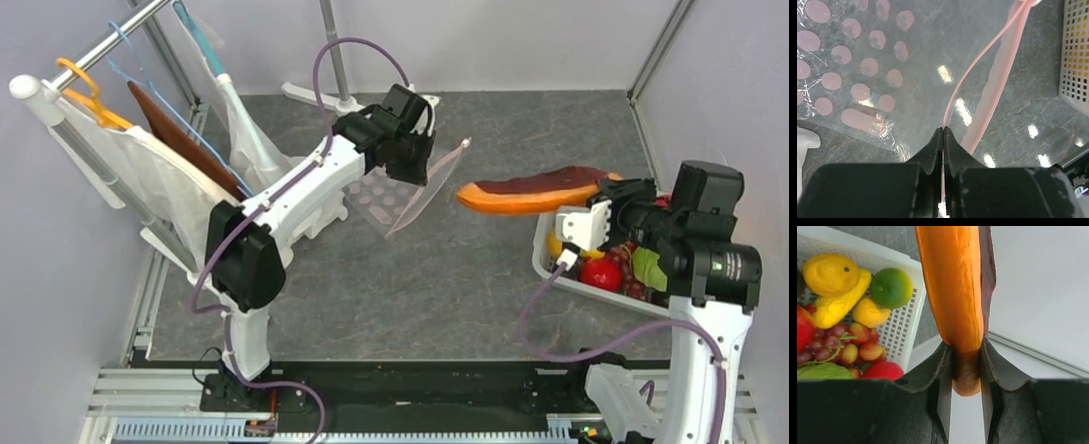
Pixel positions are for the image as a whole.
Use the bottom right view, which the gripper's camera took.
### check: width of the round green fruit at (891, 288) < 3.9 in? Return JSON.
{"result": true}

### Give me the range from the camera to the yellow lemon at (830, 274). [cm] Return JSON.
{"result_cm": 27.0}

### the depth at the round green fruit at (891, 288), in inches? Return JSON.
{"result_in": 14.2}

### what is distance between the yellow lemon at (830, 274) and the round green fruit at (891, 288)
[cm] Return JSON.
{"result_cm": 10.2}

